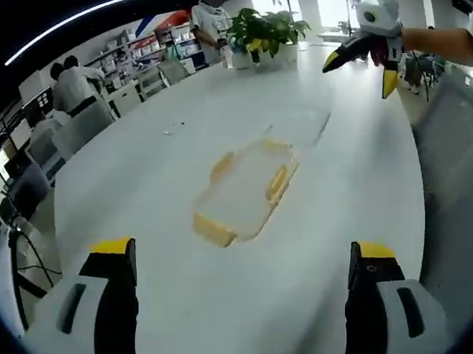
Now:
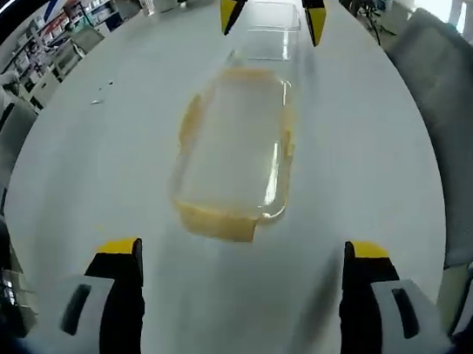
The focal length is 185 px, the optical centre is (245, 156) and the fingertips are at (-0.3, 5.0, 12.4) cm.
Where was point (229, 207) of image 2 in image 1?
[224, 224]
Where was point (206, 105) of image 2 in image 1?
[237, 160]
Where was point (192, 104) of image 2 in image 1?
[226, 157]
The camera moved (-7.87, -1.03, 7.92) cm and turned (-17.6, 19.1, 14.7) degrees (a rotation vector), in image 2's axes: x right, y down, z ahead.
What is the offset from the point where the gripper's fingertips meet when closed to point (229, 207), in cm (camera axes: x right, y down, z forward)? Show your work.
Match in image 1: (224, 224)
Lens distortion: small
With the camera's turn undone = (224, 224) rotated by (17.6, -19.1, -14.7) degrees = (172, 179)
Disparity in x = 172 − 229 = -57 px
Pixels from centre = 172 − 245 = -73 px
Depth = (focal length × move right − pixels from centre × move ahead) / disparity = (185 × (-7.87) − (-73) × 7.92) / (-57) = (-1455.95 − (-578.16)) / (-57) = -877.79 / (-57) = 15.4 cm
Right of the camera = (x − centre x) × depth / focal length = (229 − 245) × 15.4 / 185 = -1.3 cm
Down from the camera = (y − centre y) × depth / focal length = (207 − 156) × 15.4 / 185 = 4.2 cm
Offset = (right, down, depth) − fingertips = (-1.3, 4.2, 15.4) − (-0.3, 5.0, 12.4) = (-1.0, -0.8, 3.0) cm
If I closed now, would that point be between the fingertips? no
